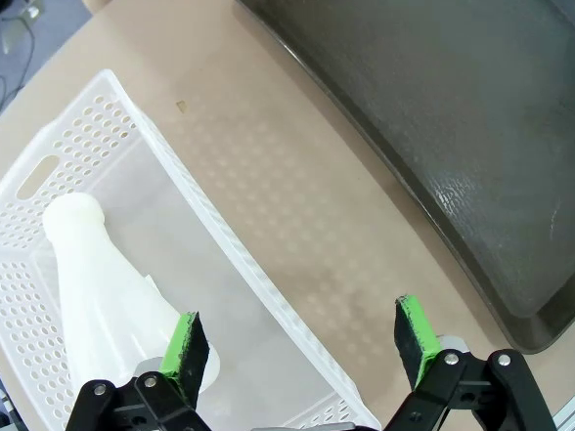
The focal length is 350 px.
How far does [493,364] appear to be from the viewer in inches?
3.44

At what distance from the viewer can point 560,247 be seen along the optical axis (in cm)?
21.9

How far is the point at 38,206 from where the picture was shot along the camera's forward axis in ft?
0.826

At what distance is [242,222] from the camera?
257 millimetres

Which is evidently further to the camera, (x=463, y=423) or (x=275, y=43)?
(x=275, y=43)

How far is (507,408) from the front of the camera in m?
0.075

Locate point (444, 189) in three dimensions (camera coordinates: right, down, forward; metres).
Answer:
(0.112, -0.019, 0.236)

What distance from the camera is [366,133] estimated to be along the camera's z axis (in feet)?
0.789

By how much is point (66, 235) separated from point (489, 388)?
256mm

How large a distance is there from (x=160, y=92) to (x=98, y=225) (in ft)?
0.418

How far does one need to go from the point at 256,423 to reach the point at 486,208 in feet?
0.765

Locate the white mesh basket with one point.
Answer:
(117, 141)

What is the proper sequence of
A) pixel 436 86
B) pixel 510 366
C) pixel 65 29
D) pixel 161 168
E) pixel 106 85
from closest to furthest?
pixel 510 366 < pixel 106 85 < pixel 436 86 < pixel 161 168 < pixel 65 29

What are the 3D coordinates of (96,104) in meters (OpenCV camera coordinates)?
(-0.137, -0.080, 0.221)

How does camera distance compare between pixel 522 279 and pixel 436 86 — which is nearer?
pixel 522 279

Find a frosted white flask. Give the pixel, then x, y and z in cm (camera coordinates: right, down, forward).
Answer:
(99,287), at (-12.0, 4.6, 20.1)

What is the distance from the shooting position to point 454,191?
235 millimetres

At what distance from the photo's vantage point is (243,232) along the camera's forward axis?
256 millimetres

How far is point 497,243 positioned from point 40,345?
37.1 centimetres
